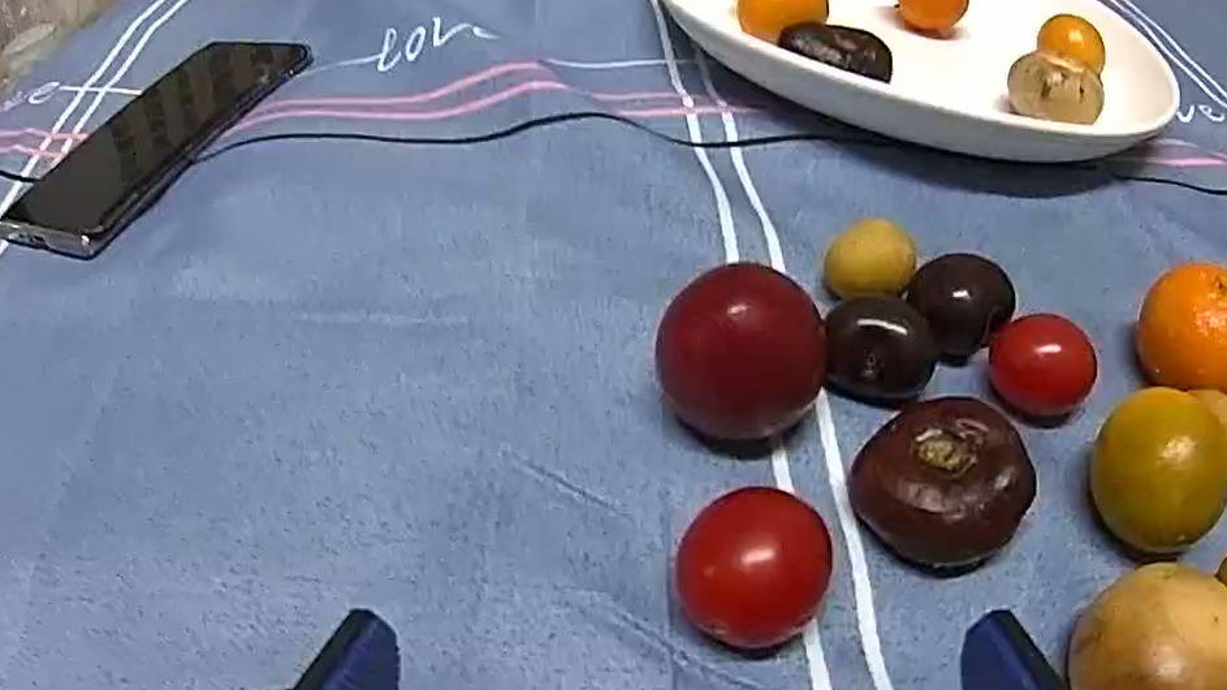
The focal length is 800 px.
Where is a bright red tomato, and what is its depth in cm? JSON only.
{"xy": [752, 557], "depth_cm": 14.7}
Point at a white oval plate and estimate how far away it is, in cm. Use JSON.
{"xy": [911, 111], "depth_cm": 25.2}
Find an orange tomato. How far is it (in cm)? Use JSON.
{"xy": [1208, 333], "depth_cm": 19.2}
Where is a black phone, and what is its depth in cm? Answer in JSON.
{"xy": [94, 193], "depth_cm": 24.8}
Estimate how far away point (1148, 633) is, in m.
0.135
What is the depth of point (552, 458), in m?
0.190
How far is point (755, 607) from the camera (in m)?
0.146
